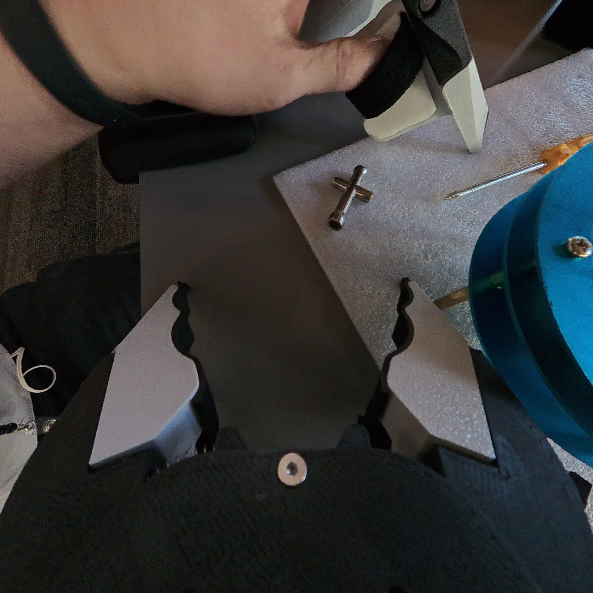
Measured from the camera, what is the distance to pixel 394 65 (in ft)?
0.427

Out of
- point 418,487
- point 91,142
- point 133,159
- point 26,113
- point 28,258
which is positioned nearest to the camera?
point 418,487

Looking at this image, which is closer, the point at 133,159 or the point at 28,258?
the point at 133,159

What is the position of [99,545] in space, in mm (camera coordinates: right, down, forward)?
(-32, 41, 41)

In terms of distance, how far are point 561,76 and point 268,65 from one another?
236 mm

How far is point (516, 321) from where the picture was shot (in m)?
0.079

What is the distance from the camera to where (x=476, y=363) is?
7.9 cm

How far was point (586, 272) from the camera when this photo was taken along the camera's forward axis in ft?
0.231

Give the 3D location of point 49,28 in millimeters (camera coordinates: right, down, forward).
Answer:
(-93, -101, 94)

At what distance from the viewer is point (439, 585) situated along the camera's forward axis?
0.037 metres

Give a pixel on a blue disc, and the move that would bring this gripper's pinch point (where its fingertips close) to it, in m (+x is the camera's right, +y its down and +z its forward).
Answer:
(545, 304), offset (0.073, 0.016, -0.082)

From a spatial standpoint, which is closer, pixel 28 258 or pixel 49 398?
pixel 49 398

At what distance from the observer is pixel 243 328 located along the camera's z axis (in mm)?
143

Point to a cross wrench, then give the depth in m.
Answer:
(349, 195), 0.153 m

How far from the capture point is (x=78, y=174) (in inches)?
38.58

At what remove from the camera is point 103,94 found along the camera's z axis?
0.368ft

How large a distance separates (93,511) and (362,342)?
0.398 feet

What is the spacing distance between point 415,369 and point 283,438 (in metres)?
0.084

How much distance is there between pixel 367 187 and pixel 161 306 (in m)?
0.143
